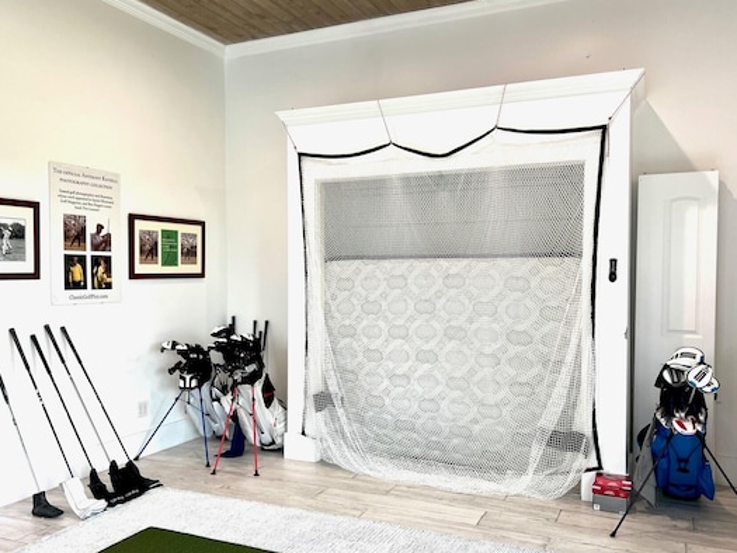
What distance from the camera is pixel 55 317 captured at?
3995 millimetres

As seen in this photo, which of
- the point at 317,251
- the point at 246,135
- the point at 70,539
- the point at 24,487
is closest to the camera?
the point at 70,539

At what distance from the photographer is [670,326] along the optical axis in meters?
4.07

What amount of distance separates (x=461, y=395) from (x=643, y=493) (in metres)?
1.12

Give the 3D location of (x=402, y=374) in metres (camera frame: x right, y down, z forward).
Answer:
(0.21, 0.62, 4.21)

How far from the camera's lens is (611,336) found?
12.4 feet

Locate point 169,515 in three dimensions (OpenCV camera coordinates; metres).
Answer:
(-1.06, 1.28, 3.50)

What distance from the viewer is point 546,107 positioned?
3.85 m

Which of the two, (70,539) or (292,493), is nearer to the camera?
(70,539)

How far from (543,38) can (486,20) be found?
1.42 ft

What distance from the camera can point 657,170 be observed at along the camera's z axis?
4.26 meters

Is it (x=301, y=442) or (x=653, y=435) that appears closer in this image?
(x=653, y=435)

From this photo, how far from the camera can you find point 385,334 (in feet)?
14.0

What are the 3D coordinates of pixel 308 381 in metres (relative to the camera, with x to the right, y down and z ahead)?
(-0.41, 0.72, 4.54)

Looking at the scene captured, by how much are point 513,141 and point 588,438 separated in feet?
5.78

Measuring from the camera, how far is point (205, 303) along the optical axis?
5322 mm

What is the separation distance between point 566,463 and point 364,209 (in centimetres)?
196

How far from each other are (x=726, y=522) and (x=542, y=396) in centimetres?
109

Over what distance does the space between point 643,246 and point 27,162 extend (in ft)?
12.1

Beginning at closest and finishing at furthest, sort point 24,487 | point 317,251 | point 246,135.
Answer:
point 24,487, point 317,251, point 246,135

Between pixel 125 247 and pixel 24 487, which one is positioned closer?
pixel 24 487

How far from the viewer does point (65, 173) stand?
13.3ft

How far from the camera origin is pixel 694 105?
13.8ft
